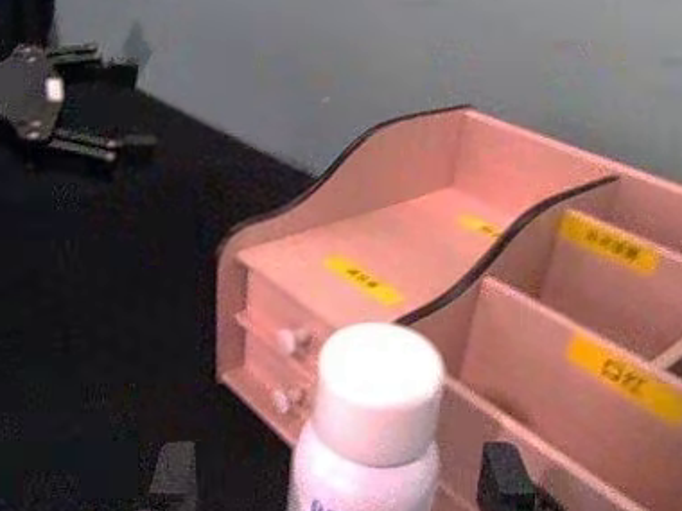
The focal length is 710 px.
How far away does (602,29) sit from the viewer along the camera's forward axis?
453 mm

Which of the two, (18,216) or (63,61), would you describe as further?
(18,216)

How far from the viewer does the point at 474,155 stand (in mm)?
453

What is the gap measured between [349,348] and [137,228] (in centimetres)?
39.2

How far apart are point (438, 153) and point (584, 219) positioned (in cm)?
12.5

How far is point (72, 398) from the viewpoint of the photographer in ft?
1.241

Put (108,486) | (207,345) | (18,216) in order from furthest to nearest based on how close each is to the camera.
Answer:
(18,216) > (207,345) > (108,486)

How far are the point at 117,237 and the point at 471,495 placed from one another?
35.7 centimetres

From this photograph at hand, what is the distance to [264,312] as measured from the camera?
0.372 metres

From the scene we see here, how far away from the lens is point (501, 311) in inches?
12.69

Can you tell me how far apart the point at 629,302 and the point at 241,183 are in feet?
1.305

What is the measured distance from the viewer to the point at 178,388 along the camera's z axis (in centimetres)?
39.5

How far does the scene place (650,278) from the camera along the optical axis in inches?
12.95

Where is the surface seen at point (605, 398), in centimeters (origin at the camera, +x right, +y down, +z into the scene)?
(10.7, 5.8, 29.3)

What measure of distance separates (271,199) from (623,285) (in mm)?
355

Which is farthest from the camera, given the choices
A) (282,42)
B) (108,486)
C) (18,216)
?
(282,42)

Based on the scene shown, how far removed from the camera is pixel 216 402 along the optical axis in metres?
0.388

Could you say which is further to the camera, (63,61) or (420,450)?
(63,61)

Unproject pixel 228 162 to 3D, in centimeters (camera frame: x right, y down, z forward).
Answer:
(-11.2, -9.3, 69.4)

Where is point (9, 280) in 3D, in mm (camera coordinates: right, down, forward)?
(-226, 17, 470)

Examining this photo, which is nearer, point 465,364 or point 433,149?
point 465,364

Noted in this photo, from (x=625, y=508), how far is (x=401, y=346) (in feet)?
0.315

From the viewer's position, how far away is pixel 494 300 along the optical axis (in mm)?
323
